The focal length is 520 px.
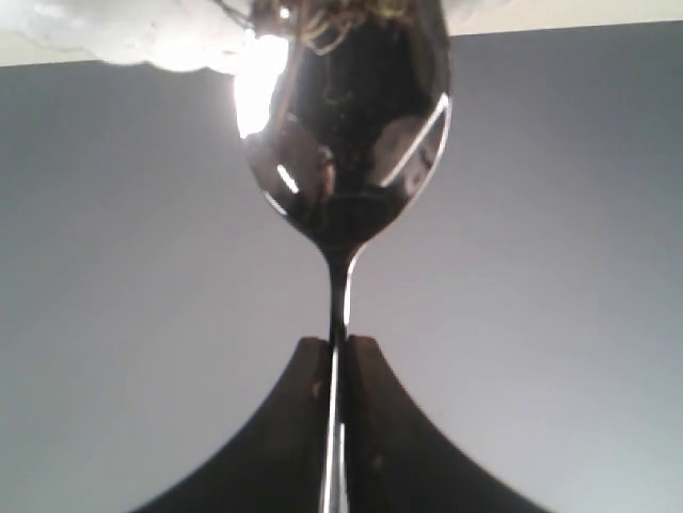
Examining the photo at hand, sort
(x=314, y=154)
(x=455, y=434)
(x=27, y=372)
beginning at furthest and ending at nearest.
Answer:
(x=455, y=434), (x=27, y=372), (x=314, y=154)

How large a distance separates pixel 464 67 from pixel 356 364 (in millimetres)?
590

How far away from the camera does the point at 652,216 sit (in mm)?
640

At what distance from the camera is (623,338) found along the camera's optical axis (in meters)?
0.63

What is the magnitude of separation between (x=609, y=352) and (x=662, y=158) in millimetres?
244

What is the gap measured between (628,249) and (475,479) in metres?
0.66

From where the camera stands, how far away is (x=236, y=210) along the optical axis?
1.918ft

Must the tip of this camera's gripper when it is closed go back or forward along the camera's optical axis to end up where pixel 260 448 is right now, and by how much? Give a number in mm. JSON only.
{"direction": "back", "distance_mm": 46}

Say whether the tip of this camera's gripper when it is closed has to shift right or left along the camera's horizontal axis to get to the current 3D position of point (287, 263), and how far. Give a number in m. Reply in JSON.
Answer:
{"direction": "left", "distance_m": 0.058}

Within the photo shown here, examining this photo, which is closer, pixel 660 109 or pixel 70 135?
pixel 70 135

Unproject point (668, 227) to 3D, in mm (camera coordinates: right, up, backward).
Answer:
(396, 9, -640)

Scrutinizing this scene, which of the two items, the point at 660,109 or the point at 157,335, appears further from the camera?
the point at 660,109

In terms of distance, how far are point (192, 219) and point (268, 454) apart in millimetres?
530

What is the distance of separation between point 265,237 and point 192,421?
0.21 m

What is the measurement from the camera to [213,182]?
582 mm

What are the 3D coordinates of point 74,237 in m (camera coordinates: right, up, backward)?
(-0.281, -0.004, -0.561)

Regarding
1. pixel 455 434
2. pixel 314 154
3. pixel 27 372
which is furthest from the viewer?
pixel 455 434

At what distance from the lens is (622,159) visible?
0.64 meters

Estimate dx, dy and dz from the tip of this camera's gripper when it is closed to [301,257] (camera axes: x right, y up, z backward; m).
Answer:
(-0.043, 0.006, -0.472)

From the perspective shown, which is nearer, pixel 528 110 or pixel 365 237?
pixel 365 237

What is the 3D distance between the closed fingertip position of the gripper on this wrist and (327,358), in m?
0.02

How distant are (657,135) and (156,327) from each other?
24.88 inches

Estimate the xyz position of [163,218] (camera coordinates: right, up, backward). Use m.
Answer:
(-0.192, 0.017, -0.574)

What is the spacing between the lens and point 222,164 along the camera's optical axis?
584 mm

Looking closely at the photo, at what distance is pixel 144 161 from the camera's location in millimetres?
573

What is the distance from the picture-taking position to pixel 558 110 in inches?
25.18

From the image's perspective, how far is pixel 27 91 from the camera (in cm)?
55.8
